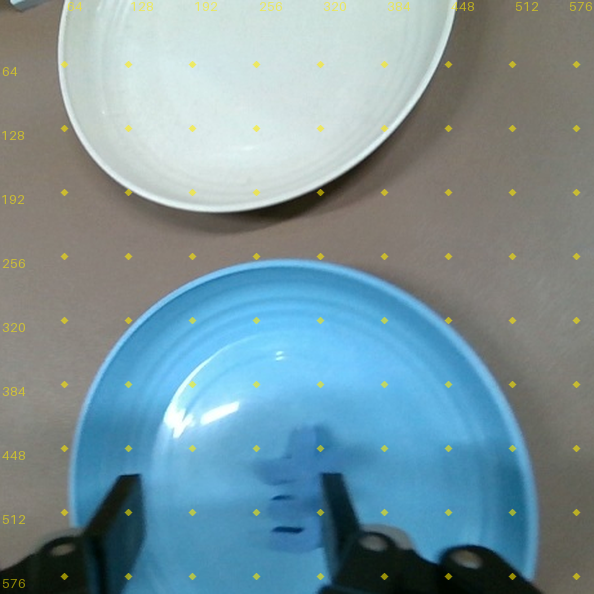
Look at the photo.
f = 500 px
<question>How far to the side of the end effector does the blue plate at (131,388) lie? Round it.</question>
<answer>Left: 2 in</answer>
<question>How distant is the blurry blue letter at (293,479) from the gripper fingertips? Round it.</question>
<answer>3 in</answer>
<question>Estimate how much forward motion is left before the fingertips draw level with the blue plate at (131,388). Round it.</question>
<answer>3 in</answer>
